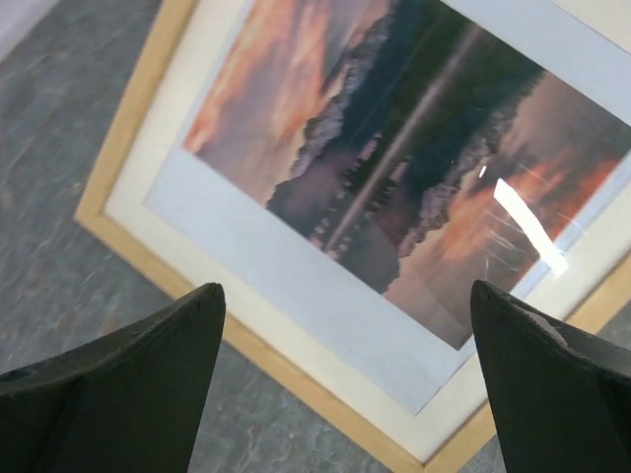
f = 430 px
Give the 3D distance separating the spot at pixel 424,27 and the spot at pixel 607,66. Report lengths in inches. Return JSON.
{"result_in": 5.1}
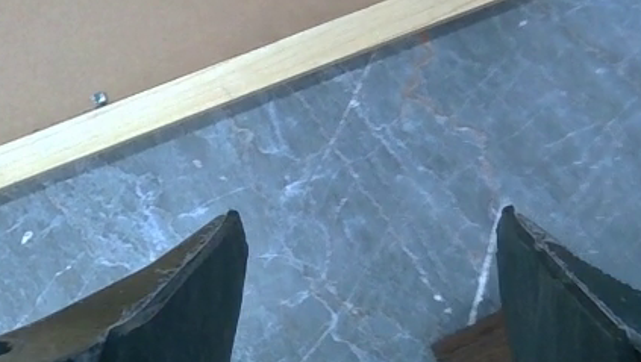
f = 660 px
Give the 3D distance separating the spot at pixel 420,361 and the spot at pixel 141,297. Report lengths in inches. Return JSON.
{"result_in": 8.0}
